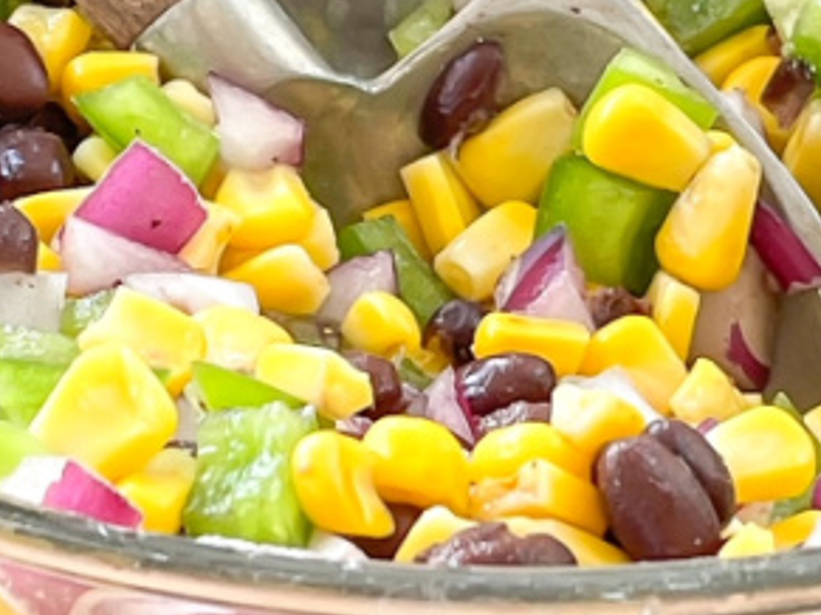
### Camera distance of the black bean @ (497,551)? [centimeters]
about 33.7 centimeters

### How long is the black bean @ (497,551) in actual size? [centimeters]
about 1.1 centimeters

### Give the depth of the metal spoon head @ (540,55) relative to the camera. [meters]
about 0.407 meters

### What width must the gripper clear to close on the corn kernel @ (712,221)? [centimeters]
about 0.7 centimeters

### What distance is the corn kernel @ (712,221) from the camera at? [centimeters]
about 38.9 centimeters

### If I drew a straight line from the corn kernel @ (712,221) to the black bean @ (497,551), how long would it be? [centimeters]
about 5.9 centimeters

